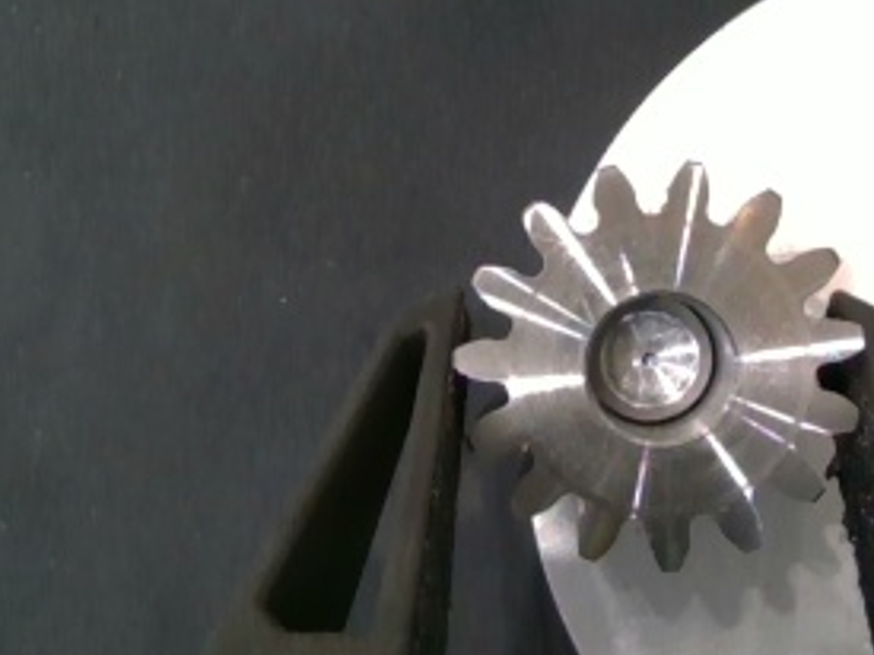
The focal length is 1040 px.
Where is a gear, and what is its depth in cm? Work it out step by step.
Pixel: (665, 348)
Edge pixels: (613, 170), (699, 512)
Apparent size = sqrt((699 - 613)^2 + (512 - 170)^2) = 353 px
Physical size: about 3.7 cm
Depth = focal length * physical size / apparent size = 1040 * 3.7 / 353 = 10.9 cm
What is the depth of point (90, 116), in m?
0.15
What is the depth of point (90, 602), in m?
0.15
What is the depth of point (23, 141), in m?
0.15
